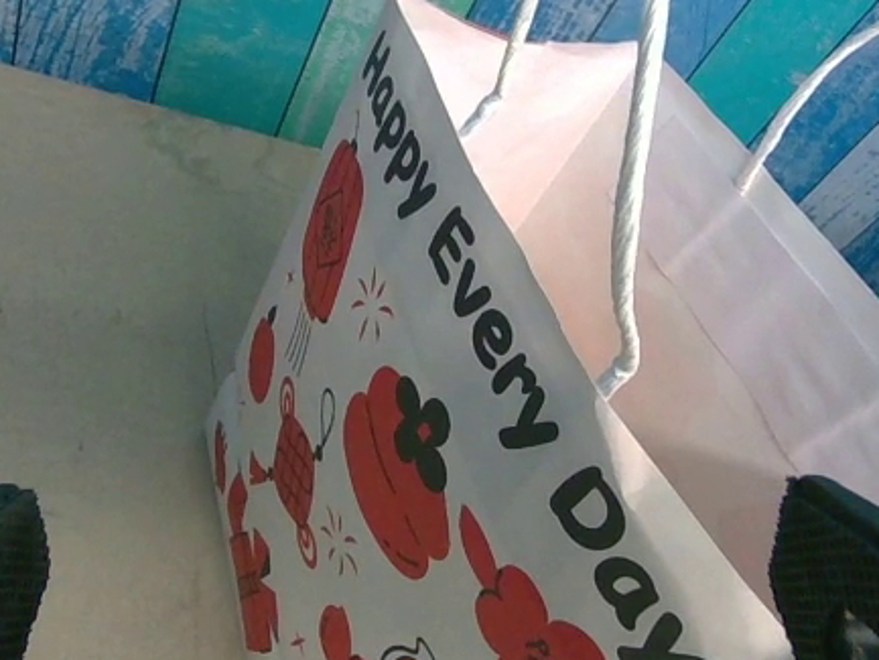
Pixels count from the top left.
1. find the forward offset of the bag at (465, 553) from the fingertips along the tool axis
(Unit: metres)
Roughly 0.069 metres.
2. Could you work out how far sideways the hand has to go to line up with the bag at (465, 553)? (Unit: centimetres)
Just about 1.4 centimetres right.
